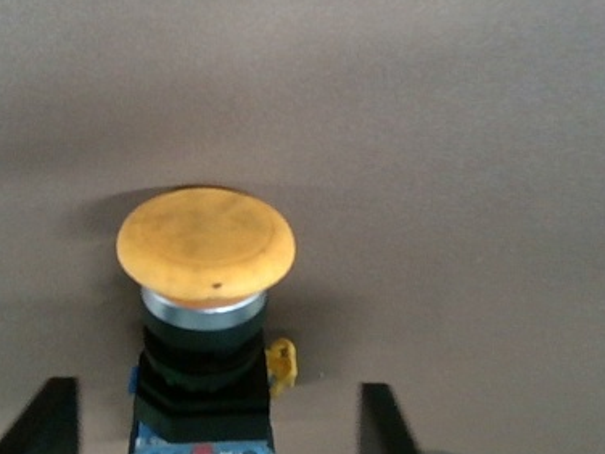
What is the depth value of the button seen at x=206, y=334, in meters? 0.132 meters
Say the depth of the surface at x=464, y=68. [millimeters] 142 millimeters
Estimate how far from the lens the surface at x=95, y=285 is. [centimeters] 15.7 centimeters
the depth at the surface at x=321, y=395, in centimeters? 18.6 centimeters
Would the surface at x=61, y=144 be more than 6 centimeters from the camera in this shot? yes
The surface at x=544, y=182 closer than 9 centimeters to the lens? no
